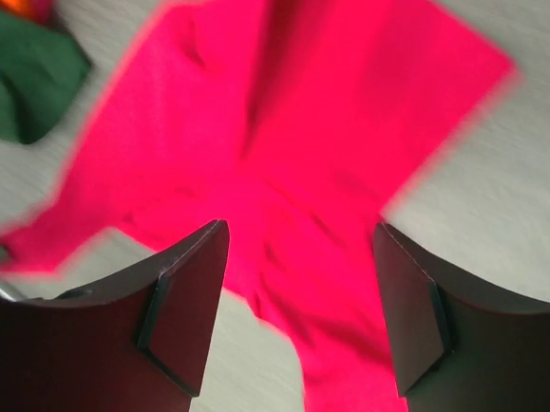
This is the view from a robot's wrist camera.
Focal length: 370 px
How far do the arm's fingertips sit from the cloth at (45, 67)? 30.7cm
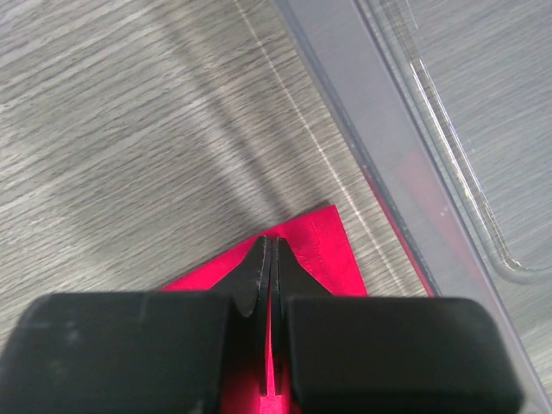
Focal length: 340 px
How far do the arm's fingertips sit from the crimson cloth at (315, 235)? 2.1cm
